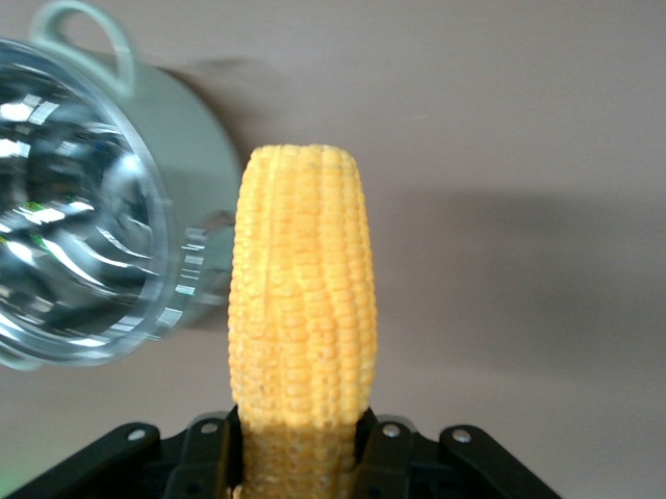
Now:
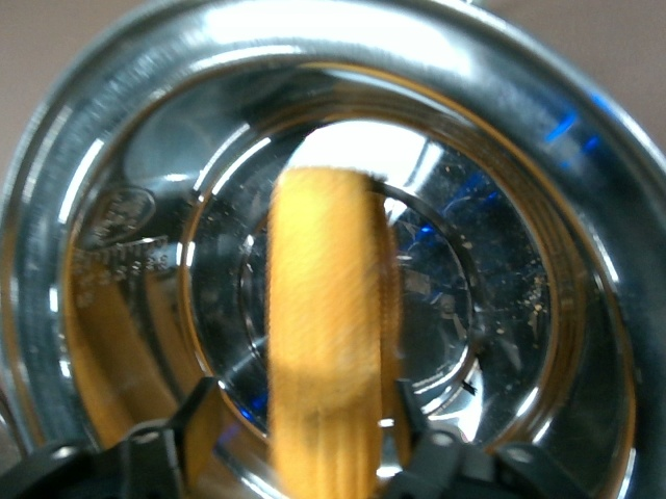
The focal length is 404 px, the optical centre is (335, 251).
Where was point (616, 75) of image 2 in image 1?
[271, 120]
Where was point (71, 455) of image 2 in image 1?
on the gripper
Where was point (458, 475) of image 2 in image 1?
on the gripper
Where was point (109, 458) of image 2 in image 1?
on the gripper
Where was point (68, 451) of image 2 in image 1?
on the gripper
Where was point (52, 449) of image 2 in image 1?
on the gripper
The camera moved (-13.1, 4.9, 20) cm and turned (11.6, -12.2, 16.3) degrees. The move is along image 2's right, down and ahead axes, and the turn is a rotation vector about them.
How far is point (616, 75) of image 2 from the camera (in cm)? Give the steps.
Match in image 1: (271, 120)
Lens distortion: small
With the camera's turn undone = (271, 120) rotated by (-11.6, 12.2, -16.3) degrees = (337, 216)
Parallax in x = 337 - 616 = -279 px
Pixels from centre = 337 - 335 = 2 px
Depth = (focal length * move right - pixels from centre * move ahead) / parallax = (404 * (-13.1) - 2 * 20) / (-279) = (-5292.4 - 40) / (-279) = -5332.4 / (-279) = 19.1 cm
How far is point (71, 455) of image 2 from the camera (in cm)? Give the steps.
Match in image 1: it moves with the camera, so can't triangulate
Estimated depth ~ 10.3 cm
